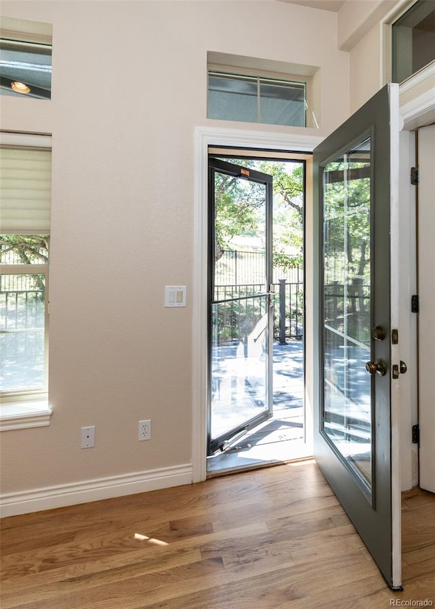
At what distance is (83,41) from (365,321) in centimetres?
215

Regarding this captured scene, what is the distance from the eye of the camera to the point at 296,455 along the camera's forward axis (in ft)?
7.90

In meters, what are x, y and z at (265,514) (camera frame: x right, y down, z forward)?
(0.26, 1.15, 1.82)

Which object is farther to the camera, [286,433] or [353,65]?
[286,433]

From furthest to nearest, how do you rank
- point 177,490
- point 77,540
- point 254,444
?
point 254,444 > point 177,490 > point 77,540

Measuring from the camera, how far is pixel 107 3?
187cm

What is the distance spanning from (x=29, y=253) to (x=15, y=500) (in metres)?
1.39

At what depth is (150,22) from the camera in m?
1.94

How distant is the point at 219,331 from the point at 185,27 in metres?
1.97

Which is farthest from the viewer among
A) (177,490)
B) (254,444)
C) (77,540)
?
(254,444)

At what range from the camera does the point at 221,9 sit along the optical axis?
80.4 inches

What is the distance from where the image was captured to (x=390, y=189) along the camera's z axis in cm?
136

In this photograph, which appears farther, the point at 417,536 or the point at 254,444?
the point at 254,444

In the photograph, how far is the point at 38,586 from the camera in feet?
4.59

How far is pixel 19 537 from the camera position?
166 cm

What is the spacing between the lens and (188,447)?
211 cm

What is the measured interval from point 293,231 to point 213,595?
588cm

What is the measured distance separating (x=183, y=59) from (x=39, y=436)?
93.1 inches

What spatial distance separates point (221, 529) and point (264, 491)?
42 cm

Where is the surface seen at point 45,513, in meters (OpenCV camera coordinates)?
(-0.95, 1.16, 1.84)

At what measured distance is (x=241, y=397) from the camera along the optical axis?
2.74 meters

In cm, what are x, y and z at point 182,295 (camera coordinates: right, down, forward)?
(-22, -6, 207)
